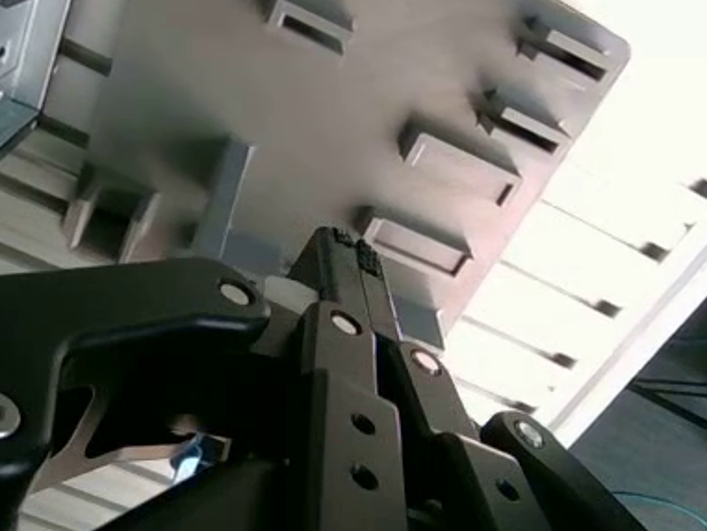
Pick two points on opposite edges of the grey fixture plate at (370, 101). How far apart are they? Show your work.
Real size ≈ 21.7 cm
Edge pixels: (123, 22), (549, 174)
Size in the image = √((549 − 123)² + (174 − 22)²) = 452 px
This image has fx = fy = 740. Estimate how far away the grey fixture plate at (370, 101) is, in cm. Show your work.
Depth = focal length × real size ÷ size in the image = 740 × 21.7 ÷ 452 = 35.5 cm
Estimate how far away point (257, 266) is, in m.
0.368
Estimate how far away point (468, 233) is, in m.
0.382
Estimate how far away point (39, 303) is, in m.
0.092
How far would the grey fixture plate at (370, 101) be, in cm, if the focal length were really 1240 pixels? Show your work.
Depth = focal length × real size ÷ size in the image = 1240 × 21.7 ÷ 452 = 59.5 cm
